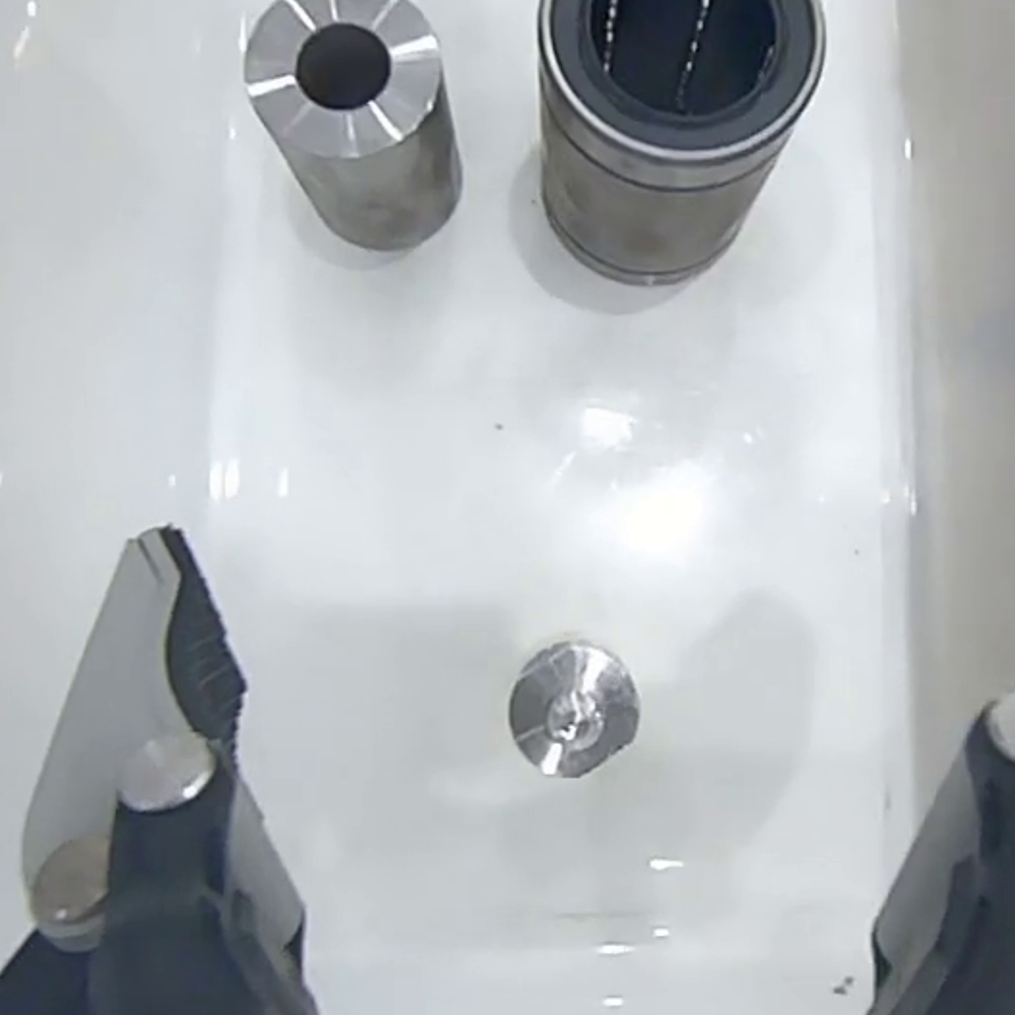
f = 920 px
Looking through the camera, the small steel stud located at (574, 709) is about 0.169 m away.
Width-wise, the small steel stud located at (574, 709) comes in at 0.025 m.
